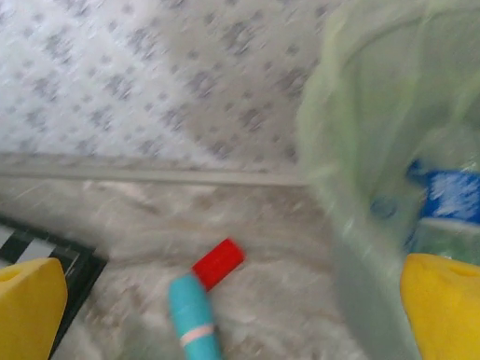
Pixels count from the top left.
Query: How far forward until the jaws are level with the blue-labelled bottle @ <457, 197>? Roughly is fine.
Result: 18 cm
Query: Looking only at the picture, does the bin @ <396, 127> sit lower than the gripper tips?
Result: no
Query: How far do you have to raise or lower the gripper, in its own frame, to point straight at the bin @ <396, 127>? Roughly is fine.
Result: down by 7 cm
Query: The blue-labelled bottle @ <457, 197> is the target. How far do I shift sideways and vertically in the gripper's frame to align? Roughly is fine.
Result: right by 19 cm, down by 10 cm
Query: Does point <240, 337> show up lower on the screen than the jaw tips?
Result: yes
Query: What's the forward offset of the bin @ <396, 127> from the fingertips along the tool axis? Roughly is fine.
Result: 24 cm
